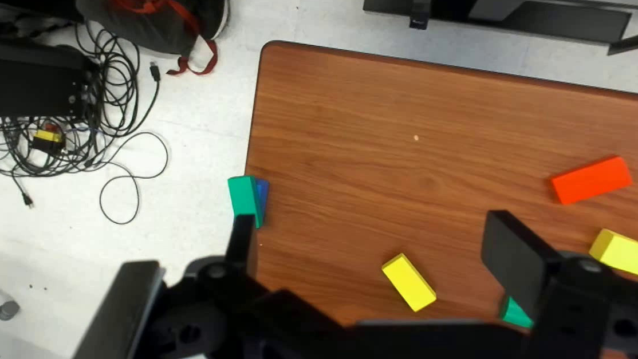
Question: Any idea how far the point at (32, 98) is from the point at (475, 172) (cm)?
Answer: 132cm

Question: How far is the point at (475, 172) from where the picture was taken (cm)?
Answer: About 46cm from the camera.

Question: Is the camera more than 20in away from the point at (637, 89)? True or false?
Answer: true

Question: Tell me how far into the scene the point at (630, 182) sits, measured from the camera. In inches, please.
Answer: It's 16in away.

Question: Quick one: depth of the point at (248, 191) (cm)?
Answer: The camera is 48cm from the point at (248, 191).

